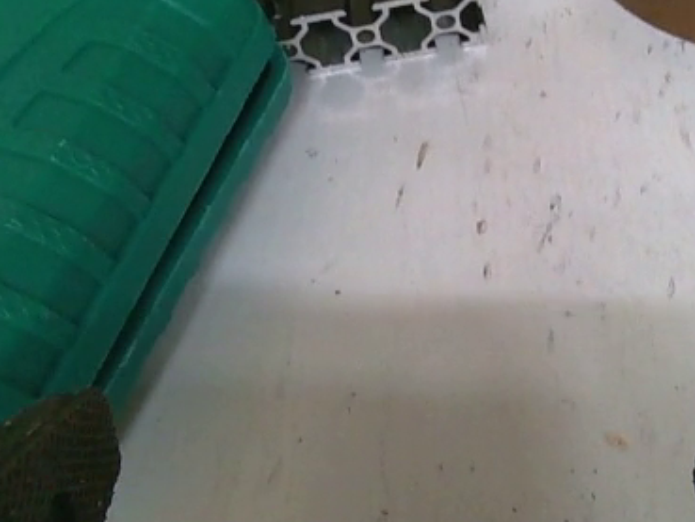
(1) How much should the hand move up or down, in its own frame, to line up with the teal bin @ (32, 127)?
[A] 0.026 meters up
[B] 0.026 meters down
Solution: [A] 0.026 meters up
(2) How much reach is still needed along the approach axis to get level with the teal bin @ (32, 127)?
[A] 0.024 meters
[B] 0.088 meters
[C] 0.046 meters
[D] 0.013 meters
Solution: [C] 0.046 meters
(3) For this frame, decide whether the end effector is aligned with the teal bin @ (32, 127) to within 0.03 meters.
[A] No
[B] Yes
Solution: [A] No
